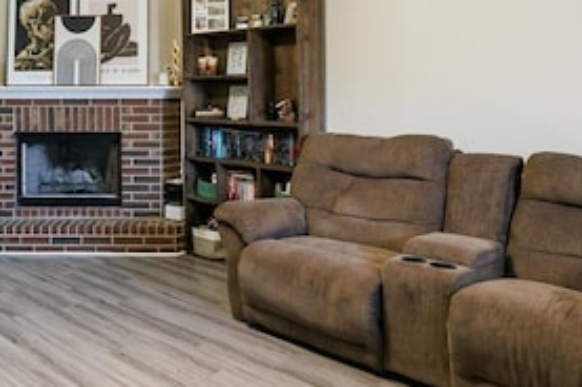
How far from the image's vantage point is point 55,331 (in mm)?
3352

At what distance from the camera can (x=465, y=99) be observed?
12.8 feet

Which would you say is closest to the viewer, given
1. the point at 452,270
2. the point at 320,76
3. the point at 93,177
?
the point at 452,270

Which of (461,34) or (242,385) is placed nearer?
(242,385)

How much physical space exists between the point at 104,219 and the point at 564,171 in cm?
334

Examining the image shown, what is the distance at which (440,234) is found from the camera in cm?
333

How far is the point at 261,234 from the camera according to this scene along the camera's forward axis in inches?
144

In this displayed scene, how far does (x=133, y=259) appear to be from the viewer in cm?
484

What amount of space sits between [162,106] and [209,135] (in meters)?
0.48

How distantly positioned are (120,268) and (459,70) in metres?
2.70

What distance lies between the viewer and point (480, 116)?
12.6 feet

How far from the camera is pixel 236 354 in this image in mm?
3256

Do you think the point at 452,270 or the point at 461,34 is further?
the point at 461,34

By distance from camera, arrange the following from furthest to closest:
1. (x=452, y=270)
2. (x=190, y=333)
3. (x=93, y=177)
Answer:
(x=93, y=177), (x=190, y=333), (x=452, y=270)

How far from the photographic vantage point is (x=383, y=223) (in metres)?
3.71

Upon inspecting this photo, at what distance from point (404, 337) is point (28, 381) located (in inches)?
66.6

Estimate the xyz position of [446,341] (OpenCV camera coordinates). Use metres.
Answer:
(0.61, 0.59, 2.89)

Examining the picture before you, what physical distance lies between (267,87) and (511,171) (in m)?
1.93

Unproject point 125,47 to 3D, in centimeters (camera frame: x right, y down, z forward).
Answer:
(-142, -125, 505)

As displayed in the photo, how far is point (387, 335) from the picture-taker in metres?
3.07

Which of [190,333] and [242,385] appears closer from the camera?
[242,385]

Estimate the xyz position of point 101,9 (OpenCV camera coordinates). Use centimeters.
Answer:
(-162, -157, 499)

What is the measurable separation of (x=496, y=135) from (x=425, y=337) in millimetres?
1404
